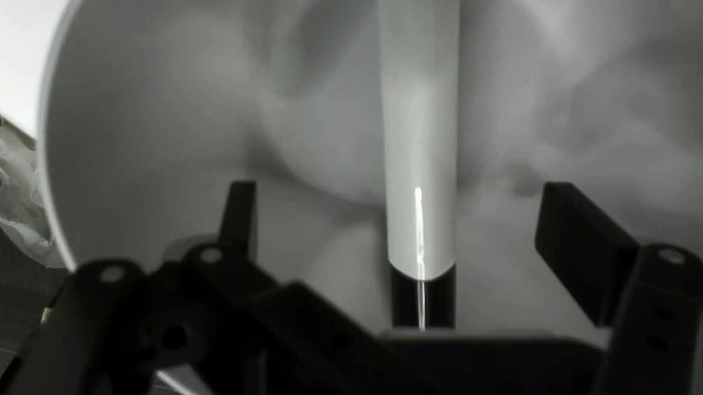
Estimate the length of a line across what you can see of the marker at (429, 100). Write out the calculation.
Physical size ≈ 2.1 cm
Edges: (381, 101), (457, 100)
Apparent size = √((457 - 381)² + (101 - 100)²) = 76 px
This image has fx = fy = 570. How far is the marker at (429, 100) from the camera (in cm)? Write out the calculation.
Distance = focal length × physical size / apparent size = 570 × 2.1 / 76 = 15.8 cm
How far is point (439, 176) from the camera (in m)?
0.164
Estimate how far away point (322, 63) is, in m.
0.180
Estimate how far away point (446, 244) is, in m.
0.176
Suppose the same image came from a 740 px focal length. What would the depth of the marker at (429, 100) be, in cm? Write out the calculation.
Distance = focal length × physical size / apparent size = 740 × 2.1 / 76 = 20.4 cm
